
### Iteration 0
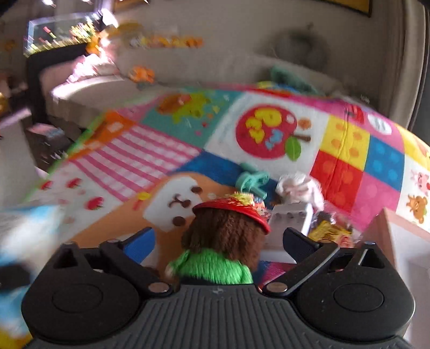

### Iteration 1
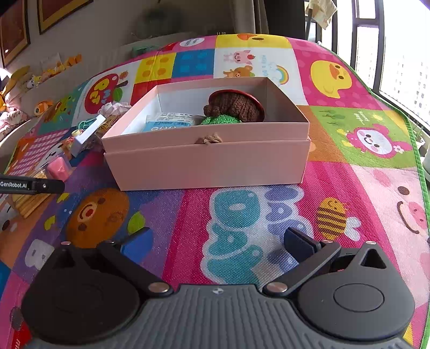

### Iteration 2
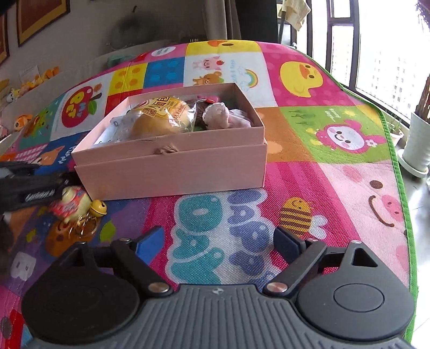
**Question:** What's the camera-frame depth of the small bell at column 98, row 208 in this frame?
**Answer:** 18.4cm

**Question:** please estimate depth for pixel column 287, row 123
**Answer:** 32.5cm

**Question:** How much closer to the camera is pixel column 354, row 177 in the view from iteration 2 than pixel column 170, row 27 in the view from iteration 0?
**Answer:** 101.0cm

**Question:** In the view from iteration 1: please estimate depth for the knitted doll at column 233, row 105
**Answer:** 21.7cm

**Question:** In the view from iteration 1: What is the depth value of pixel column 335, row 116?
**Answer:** 32.1cm

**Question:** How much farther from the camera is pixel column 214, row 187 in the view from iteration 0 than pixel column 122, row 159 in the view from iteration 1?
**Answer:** 11.7cm

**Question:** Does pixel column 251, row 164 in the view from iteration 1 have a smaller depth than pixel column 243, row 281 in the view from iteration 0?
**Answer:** Nope

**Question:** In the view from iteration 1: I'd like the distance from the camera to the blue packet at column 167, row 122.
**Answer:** 22.8cm

